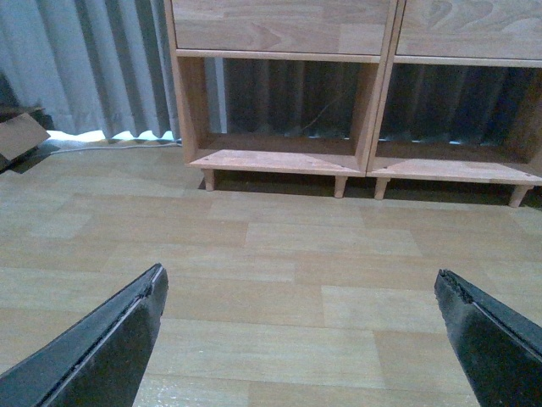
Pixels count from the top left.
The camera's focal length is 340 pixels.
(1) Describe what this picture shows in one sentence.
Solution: Two dark gripper fingers reach in over a bare wood-look floor, with wooden shelving units on short legs and a blue-grey curtain in the background.
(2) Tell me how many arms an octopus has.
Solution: An octopus has eight arms.
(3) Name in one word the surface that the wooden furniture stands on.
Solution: Floor
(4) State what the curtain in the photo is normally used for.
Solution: A curtain is normally used to cover a window and block light or give privacy.
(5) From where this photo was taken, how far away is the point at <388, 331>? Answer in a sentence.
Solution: It's about 71.8cm away.
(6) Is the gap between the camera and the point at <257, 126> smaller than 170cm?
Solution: yep
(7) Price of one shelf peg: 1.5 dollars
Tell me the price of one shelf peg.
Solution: One shelf peg costs 1.5 dollars.
